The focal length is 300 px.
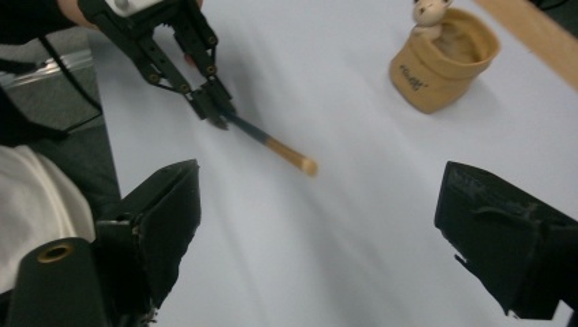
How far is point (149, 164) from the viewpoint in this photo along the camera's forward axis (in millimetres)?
305

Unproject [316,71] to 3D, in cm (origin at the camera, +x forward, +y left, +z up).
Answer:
(35.6, -3.4, 11.0)

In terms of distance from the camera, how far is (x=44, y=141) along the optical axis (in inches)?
15.53

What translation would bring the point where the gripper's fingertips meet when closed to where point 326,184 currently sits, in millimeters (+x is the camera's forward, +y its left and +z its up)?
(180, -29, -15)

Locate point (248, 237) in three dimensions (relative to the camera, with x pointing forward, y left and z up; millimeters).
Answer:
(271, 36, -68)

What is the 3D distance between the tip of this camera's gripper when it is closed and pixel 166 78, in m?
0.166

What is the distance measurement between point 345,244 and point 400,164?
10.1 cm

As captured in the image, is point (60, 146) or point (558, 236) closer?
point (558, 236)

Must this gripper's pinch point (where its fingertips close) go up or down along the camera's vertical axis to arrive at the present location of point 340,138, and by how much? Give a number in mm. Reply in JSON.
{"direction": "up", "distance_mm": 33}

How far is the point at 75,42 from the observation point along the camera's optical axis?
123.3 centimetres

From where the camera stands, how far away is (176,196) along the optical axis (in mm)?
78

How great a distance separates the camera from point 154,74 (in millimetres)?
219

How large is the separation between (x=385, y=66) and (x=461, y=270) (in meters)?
0.237

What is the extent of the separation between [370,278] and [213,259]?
13.8cm

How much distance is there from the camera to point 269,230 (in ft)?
0.896

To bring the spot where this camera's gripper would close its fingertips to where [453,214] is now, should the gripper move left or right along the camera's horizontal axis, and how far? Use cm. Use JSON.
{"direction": "right", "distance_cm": 3.8}

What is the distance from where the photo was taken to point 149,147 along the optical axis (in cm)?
31.3

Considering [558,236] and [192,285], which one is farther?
[192,285]

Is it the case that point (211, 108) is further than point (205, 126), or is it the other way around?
point (205, 126)

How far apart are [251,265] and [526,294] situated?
0.223 meters

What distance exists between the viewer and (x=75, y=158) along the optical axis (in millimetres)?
357

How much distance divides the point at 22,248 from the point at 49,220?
31 mm

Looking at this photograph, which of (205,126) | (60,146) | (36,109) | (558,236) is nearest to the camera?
(558,236)

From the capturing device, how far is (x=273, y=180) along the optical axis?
29.5cm

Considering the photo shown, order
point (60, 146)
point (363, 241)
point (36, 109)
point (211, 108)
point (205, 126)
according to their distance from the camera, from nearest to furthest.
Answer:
point (211, 108), point (363, 241), point (205, 126), point (60, 146), point (36, 109)

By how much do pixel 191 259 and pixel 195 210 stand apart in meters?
0.196

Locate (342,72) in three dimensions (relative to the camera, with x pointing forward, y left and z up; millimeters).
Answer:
(354, -65, 108)
